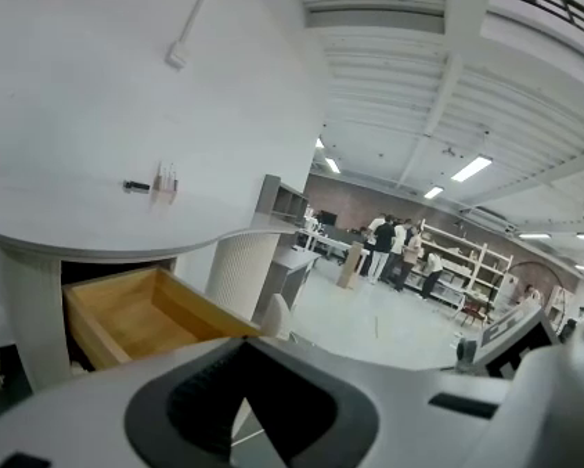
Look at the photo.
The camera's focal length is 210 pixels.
[request] How much distance separates the camera from the surface at column 305, row 261?
[reply] The surface at column 305, row 261 sits about 182 centimeters away.
[request] The drawer near column 136, row 315 to the surface at column 278, row 193, how far?
[reply] That's roughly 142 centimeters.
[request] Looking at this photo, is the surface at column 325, row 213 farther from the camera than the drawer near column 136, row 315? (yes/no)
[reply] Yes.
